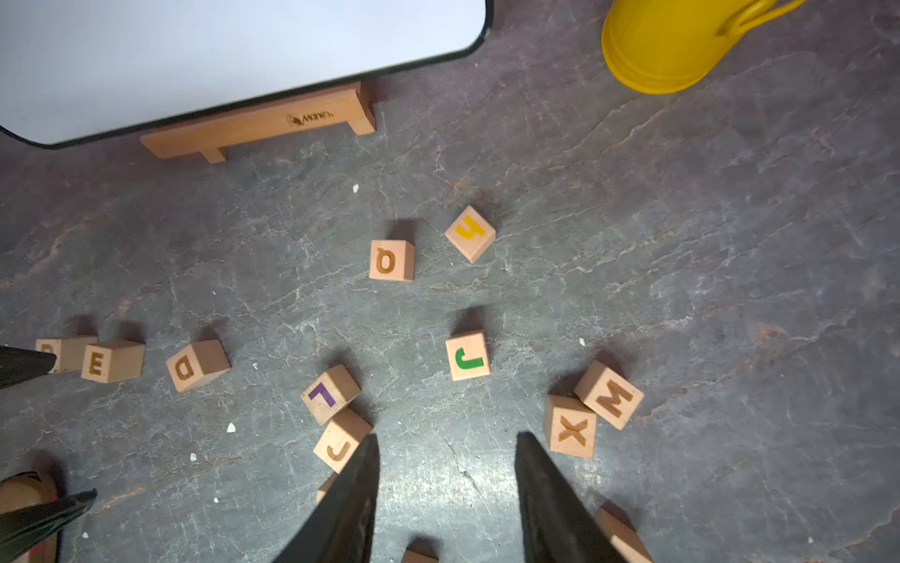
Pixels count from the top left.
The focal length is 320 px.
If this photo were printed on thin paper and viewed from the front, which side would the yellow pail be on, left or right?
Answer:
Right.
If air were blown at the yellow pail from the photo's middle outward, which way would the yellow pail be pushed, right or left?
Answer:
Right.
Where would you grab the whiteboard at pixel <108, 67>, its right or left side, to pull it out toward the nearest side edge of the image?
Answer:
Left.
Which side of the light-wood letter block at pixel <607, 393> is its near side to the gripper, right or left, as the camera sees it?
Answer:
Left.
